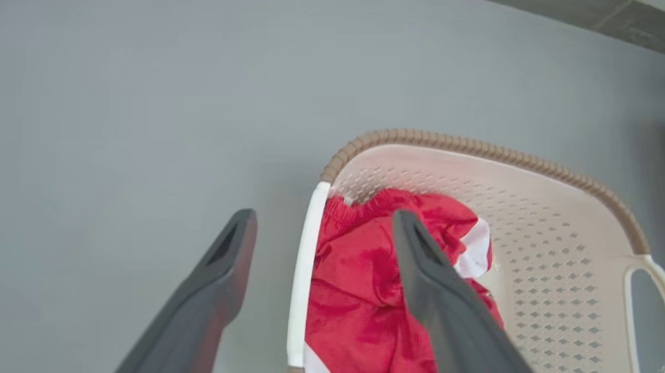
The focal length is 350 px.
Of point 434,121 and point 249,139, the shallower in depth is point 249,139.
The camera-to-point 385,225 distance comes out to 278 mm.
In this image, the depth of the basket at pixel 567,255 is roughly 322 mm.
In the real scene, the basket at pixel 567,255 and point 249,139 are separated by 333 mm, point to point.
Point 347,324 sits 252 mm from the camera.
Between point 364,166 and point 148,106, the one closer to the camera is point 364,166.
